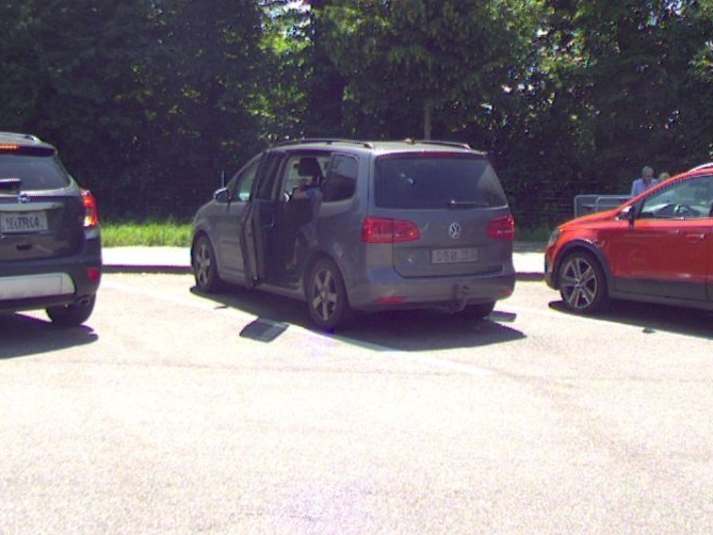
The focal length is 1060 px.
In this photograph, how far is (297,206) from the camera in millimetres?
10365

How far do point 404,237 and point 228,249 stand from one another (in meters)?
2.79

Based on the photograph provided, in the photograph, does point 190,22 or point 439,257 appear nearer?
point 439,257

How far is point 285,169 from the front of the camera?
403 inches

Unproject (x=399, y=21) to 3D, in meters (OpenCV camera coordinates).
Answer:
(0.72, -4.03, 17.77)

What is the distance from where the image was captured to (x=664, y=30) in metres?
24.7

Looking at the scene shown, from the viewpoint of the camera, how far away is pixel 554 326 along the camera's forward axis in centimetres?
950

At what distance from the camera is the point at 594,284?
1046cm

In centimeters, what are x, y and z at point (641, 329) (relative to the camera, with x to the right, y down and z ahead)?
(244, 50, 935)

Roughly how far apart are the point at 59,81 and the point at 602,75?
1300 centimetres

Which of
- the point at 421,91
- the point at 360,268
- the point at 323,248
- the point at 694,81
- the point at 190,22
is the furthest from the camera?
the point at 190,22

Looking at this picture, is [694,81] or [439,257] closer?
[439,257]

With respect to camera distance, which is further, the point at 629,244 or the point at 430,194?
the point at 629,244

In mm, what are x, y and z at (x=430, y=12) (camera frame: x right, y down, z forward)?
(1275, -4252, 18068)

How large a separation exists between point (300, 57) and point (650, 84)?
28.2 feet

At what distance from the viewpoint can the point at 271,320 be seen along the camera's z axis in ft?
31.7

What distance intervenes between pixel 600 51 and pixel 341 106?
24.1 ft

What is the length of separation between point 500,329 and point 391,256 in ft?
3.92

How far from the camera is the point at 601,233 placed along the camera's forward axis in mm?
10311

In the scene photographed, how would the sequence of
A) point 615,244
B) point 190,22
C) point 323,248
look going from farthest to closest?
point 190,22
point 615,244
point 323,248

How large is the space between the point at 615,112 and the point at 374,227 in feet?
57.0

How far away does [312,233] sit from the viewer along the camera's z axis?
32.7ft

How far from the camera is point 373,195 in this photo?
8782 mm
